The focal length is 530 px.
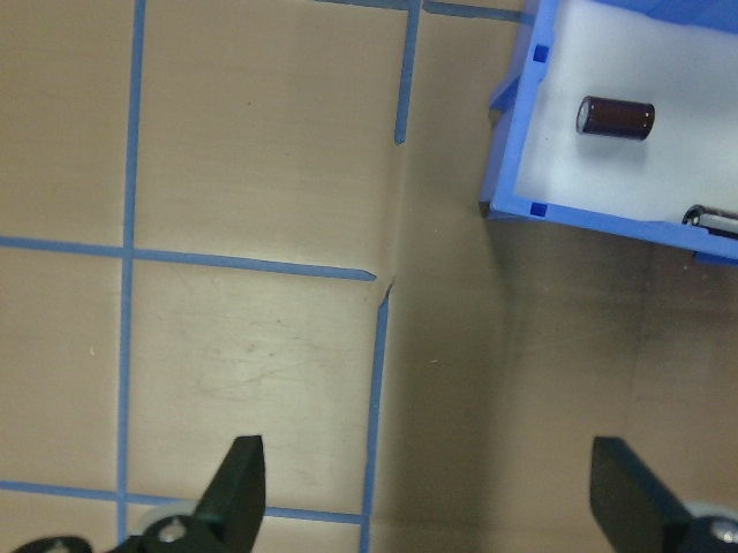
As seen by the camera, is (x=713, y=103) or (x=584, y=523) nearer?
(x=713, y=103)

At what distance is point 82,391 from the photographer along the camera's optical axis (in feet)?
1.691

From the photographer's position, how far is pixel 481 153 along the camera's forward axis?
0.482 metres

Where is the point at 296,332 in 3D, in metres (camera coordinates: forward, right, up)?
(0.503, -0.073, -0.052)

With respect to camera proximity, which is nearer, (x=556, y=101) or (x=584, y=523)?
(x=556, y=101)

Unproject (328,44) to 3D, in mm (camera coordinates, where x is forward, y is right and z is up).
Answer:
(476, -41, 208)

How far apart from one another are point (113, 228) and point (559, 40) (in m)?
0.436

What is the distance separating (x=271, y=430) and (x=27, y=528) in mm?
271

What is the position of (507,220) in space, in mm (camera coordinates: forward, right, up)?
(486, 122, 52)

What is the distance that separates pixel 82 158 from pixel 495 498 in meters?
0.503

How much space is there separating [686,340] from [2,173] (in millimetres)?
654

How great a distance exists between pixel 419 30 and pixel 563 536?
19.38 inches

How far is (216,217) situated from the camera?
1.622 feet

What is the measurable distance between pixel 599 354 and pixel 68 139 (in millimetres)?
529

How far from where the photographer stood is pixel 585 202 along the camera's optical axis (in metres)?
0.475

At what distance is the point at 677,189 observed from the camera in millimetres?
472

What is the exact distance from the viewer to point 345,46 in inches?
18.72

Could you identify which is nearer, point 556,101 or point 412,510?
point 556,101

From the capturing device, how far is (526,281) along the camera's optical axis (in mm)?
491

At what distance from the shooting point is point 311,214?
49.1cm

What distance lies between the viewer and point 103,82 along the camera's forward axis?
48.4cm
